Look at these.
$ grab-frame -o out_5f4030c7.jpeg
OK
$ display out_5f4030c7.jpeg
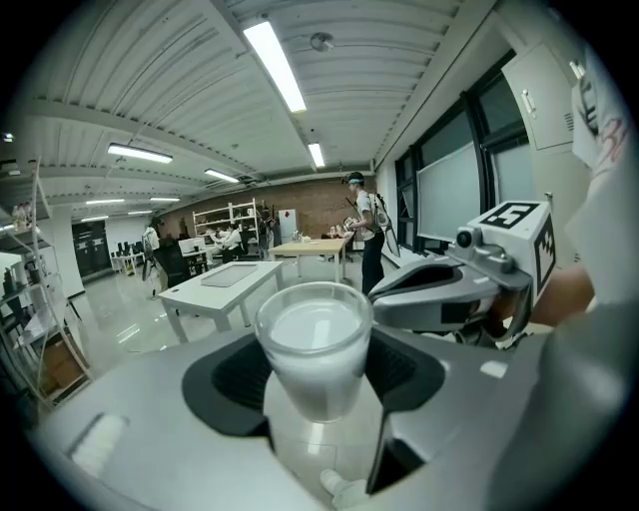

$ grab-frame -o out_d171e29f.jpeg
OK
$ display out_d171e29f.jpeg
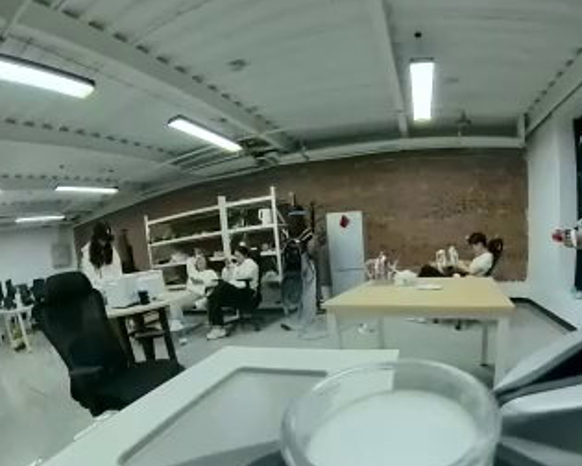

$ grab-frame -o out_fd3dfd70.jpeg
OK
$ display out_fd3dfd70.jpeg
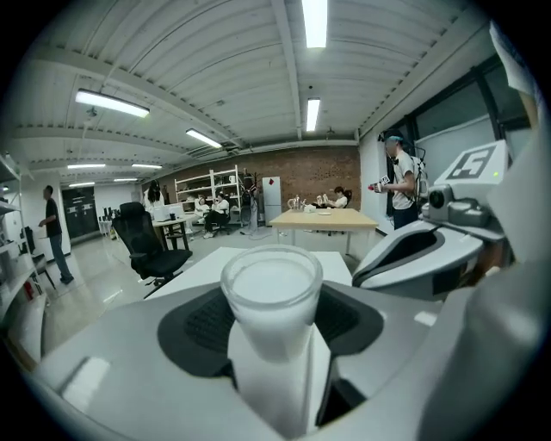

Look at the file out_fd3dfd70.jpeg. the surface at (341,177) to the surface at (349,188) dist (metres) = 0.4
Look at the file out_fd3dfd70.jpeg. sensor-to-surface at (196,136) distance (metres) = 2.2
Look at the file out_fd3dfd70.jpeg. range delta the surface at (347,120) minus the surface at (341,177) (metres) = -1.1
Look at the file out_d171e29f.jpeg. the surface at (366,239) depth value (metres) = 4.1
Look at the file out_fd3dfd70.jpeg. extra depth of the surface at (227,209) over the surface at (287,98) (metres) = 1.4
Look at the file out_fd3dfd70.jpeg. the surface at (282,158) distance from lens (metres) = 3.7
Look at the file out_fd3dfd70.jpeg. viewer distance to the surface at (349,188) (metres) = 3.5
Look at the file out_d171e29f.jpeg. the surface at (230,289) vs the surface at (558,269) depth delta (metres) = 1.4
